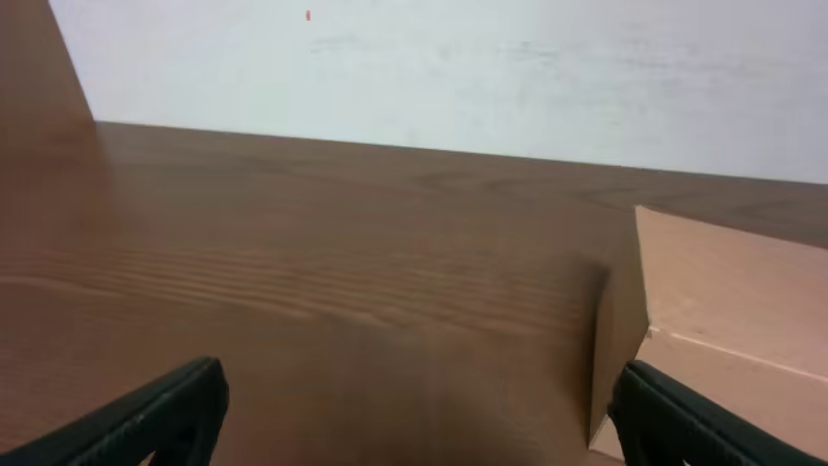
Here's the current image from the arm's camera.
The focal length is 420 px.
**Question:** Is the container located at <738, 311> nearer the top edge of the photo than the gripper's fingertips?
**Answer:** Yes.

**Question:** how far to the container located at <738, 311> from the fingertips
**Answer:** 0.193 meters from the fingertips.

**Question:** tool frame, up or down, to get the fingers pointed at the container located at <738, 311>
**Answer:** The gripper should go down.

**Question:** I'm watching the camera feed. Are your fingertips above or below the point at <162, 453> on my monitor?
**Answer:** The fingertips appear above the point at <162, 453> in the 2D image.

